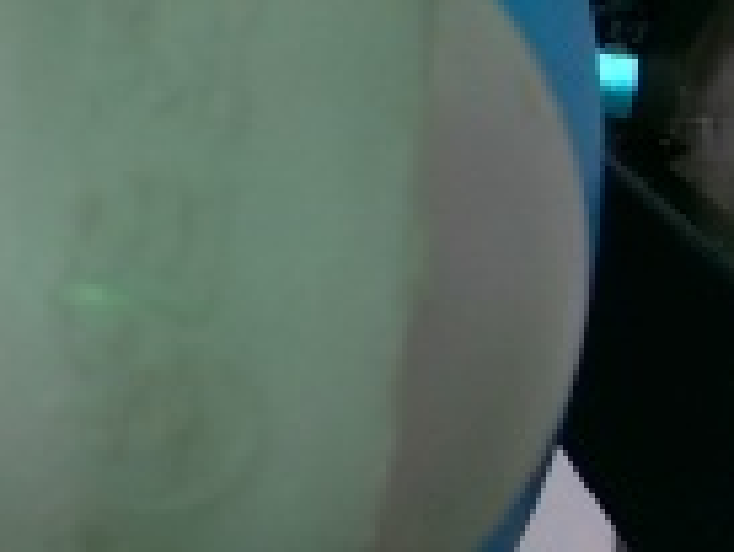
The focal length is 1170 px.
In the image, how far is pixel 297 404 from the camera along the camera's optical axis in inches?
2.53

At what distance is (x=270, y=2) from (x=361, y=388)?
0.02 m

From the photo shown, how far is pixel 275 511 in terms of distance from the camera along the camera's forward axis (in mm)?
66

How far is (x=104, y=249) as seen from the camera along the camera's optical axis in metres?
0.06

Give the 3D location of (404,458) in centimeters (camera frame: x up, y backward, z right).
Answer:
(-1.0, -6.7, 0.2)

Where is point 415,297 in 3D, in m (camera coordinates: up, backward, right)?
(-0.001, -0.065, 0.002)

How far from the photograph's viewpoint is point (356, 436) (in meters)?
0.07

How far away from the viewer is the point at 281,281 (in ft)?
0.20

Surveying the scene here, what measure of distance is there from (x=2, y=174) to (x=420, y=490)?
0.095 ft

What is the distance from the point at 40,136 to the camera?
5.8 centimetres

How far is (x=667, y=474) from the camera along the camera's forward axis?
3.74 inches

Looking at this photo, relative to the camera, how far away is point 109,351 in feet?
0.20

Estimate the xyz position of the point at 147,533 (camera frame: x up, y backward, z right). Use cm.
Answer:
(-1.4, -6.4, -1.2)

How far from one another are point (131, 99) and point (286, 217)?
10 mm

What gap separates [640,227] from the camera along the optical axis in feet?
0.31
